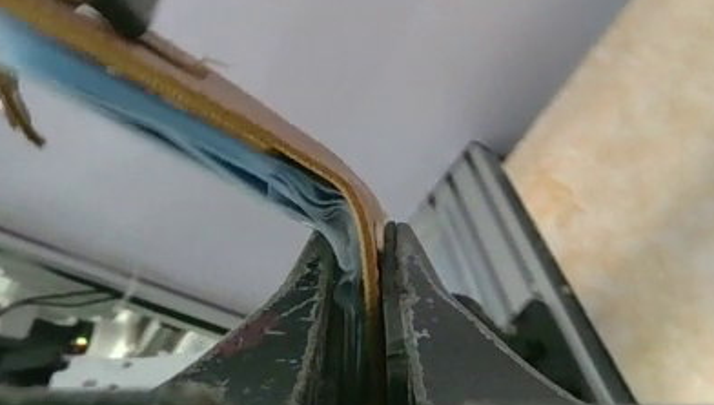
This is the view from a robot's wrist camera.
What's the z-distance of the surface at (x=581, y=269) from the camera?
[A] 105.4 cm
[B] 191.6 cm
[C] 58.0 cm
C
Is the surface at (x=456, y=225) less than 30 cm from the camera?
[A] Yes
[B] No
B
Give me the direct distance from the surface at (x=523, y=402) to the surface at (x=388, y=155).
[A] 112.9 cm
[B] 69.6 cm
B
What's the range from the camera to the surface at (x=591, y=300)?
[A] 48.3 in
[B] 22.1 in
B
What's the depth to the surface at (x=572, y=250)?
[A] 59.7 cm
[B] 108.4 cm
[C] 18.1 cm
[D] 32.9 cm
A
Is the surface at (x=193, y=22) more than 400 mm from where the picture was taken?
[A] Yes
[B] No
A
